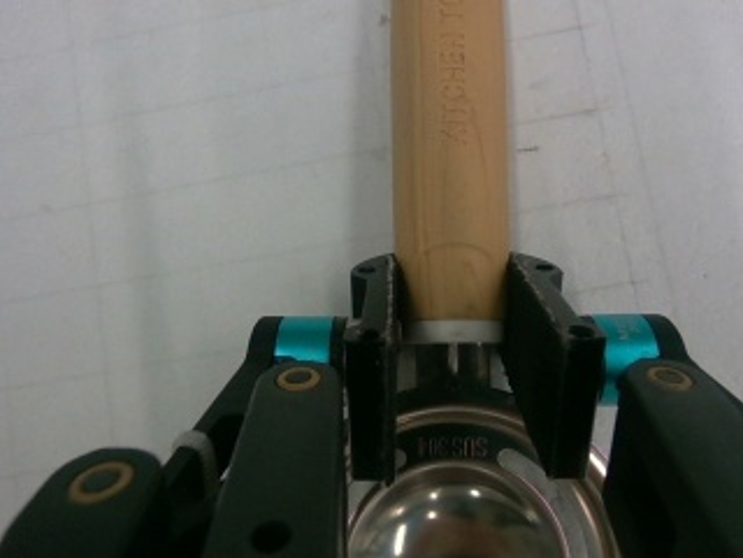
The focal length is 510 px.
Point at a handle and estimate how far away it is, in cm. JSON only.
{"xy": [449, 149], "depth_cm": 8.6}
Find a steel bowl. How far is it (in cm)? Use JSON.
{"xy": [465, 498], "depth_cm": 8.3}
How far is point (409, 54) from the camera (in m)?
0.090
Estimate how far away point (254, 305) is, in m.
0.112
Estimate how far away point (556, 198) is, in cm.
10.9
